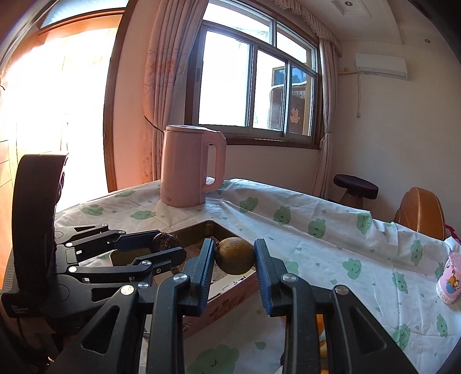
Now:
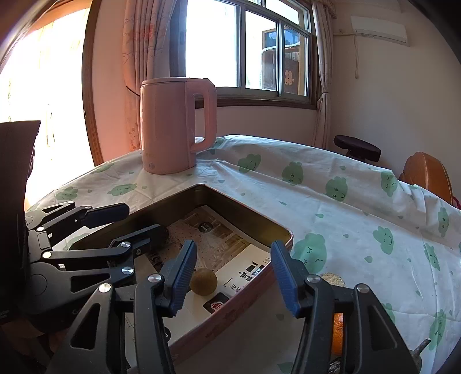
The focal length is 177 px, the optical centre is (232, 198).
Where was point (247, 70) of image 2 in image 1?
[255, 109]
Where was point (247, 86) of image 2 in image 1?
[254, 126]
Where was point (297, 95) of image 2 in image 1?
[301, 134]
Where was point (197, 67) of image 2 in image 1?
[210, 104]
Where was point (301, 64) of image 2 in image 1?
[306, 104]
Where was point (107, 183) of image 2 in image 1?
[129, 207]
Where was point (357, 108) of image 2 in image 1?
[357, 147]
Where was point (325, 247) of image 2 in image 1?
[297, 271]
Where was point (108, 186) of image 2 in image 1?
[130, 210]
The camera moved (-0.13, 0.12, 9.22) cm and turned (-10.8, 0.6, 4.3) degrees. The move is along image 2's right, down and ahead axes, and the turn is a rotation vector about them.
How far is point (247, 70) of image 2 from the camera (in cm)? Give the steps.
Match in image 1: (255, 109)
Lens distortion: too large to triangulate
Depth ~ 122.7 cm
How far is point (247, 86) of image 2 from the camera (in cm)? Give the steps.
Match in image 1: (254, 126)
Lens distortion: too large to triangulate
Depth ~ 132.1 cm
